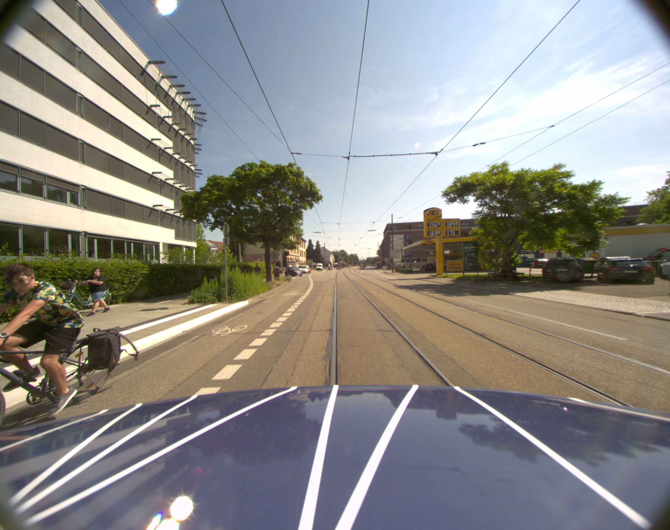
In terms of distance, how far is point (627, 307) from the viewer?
8.23m

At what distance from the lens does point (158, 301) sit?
11.6 meters

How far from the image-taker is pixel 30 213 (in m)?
13.1

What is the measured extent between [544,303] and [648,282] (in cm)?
981

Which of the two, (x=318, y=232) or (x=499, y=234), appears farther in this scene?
(x=318, y=232)

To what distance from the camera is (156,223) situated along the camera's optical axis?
72.9ft

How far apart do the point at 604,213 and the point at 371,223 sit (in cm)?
1638

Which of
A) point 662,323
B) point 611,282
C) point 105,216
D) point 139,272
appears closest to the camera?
point 662,323

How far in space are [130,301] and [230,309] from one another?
5103 millimetres

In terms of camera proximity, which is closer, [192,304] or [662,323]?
[662,323]

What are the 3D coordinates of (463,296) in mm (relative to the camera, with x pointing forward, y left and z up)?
(11595, -6279, -1445)

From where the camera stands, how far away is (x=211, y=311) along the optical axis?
878 cm

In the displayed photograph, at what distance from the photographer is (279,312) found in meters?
8.66

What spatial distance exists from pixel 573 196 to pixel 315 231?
36.5 meters

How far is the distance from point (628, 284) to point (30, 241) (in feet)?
131

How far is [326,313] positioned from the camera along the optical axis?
830cm

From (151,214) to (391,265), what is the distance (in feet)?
208

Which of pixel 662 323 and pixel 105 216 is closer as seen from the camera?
pixel 662 323

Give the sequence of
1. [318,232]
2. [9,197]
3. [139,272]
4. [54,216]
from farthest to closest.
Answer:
1. [318,232]
2. [54,216]
3. [9,197]
4. [139,272]

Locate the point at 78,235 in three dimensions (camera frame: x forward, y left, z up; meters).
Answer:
(15.57, 17.06, 2.15)

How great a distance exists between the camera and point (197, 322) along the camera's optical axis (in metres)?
7.06

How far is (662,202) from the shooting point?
38.9m

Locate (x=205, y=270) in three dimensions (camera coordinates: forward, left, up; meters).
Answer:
(16.14, 8.97, -0.20)
